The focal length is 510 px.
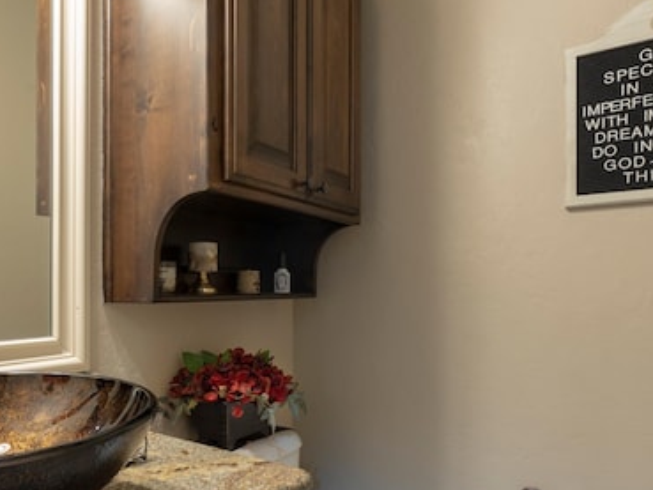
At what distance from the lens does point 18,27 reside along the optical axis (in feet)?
3.25

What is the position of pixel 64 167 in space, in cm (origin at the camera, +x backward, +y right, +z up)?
(-102, -55, 16)

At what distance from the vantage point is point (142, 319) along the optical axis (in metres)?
1.16

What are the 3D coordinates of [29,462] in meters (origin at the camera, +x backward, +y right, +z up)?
(-0.38, -0.25, -0.18)

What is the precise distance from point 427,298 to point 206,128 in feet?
2.73

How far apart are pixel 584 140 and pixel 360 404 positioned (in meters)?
0.93

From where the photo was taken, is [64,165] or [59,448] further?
[64,165]

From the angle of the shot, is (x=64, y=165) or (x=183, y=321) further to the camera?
(x=183, y=321)

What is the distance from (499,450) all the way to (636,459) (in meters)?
0.29

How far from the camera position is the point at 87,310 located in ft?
3.33

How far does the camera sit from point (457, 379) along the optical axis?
1.47m

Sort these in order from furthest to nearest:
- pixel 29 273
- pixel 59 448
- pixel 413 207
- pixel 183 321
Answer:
pixel 413 207 → pixel 183 321 → pixel 29 273 → pixel 59 448

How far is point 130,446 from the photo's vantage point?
0.50m

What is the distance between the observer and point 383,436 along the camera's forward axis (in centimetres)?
155

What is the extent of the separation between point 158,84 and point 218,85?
0.13 m

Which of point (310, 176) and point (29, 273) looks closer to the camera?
point (29, 273)

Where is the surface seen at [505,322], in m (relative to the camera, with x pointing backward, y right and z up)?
(-1.44, 0.46, -0.21)

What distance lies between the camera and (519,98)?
4.80ft

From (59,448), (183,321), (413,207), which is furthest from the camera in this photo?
(413,207)

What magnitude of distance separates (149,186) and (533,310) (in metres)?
1.01

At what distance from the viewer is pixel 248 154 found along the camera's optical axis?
1069 mm

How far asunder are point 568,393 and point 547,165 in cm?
57

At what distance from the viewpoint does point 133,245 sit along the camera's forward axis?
1.04m
